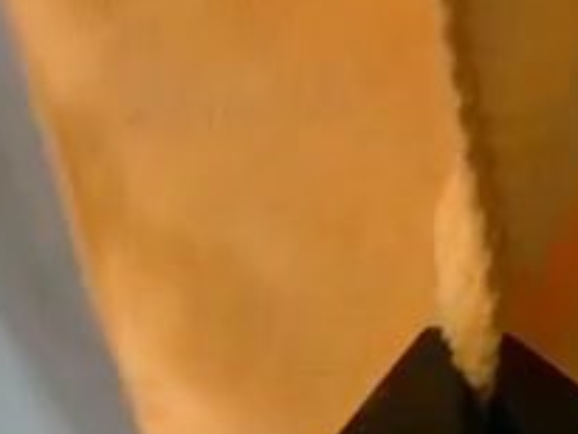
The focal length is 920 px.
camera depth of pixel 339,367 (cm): 19.2
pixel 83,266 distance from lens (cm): 21.4
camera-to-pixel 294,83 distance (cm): 16.9
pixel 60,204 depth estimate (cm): 21.2
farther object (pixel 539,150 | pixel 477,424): pixel 539,150
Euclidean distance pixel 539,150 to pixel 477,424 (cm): 6.8
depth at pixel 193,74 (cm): 17.8
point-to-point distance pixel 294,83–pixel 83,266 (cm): 7.5
